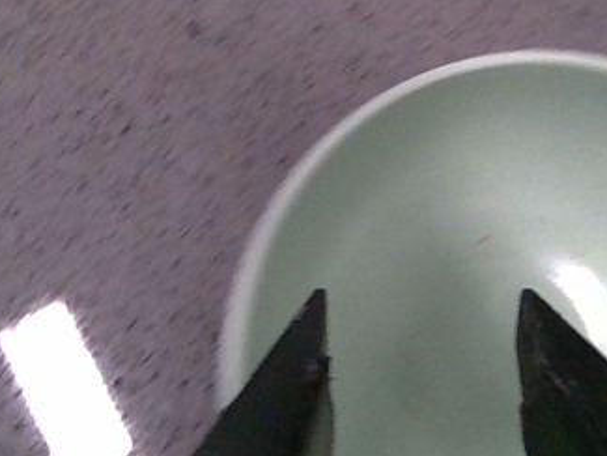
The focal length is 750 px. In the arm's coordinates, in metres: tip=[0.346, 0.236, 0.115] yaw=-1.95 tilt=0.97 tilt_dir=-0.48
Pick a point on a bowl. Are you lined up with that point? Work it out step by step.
Bowl: at (583, 180)
Going straight down, the gripper lands at: (314, 397)
Gap right in the image ≈ 0.065 m
Gap up in the image ≈ 0.053 m
Image right, in the arm's axes = (cos(yaw), sin(yaw)) = (cos(-1.95), sin(-1.95)) = (-0.370, -0.929)
Image up, in the arm's axes = (-sin(yaw), cos(yaw)) = (0.929, -0.370)
Move = gap right × image right + gap up × image up = 0.065 × (-0.370, -0.929) + 0.053 × (0.929, -0.370) = (0.025, -0.080) m
Goal = tip + move = (0.346, 0.236) + (0.025, -0.080) = (0.371, 0.156) m
Distance to move = √(0.025² + (-0.080)²) = 0.084 m
Lined up (within 0.02 m)? 0.084 ≥ 0.02, so no
